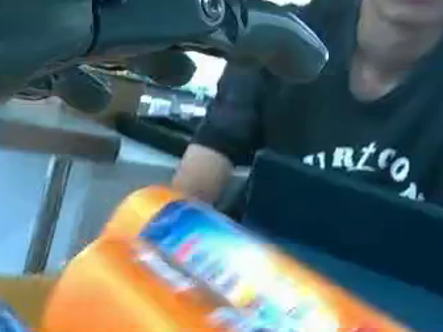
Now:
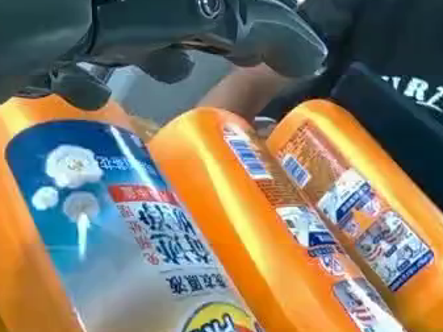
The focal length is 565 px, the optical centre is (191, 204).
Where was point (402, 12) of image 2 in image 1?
[299, 95]
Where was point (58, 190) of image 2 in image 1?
out of view
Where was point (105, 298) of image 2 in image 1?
out of view
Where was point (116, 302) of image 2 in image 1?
out of view
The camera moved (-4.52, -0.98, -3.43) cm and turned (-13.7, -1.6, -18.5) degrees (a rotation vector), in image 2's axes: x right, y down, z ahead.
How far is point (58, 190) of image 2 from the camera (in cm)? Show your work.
Same point in image 1: out of view, so can't triangulate
Depth by eye ≈ 18.8 cm
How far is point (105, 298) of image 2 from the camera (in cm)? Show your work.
Same point in image 1: out of view, so can't triangulate
Depth by eye ≈ 17.0 cm
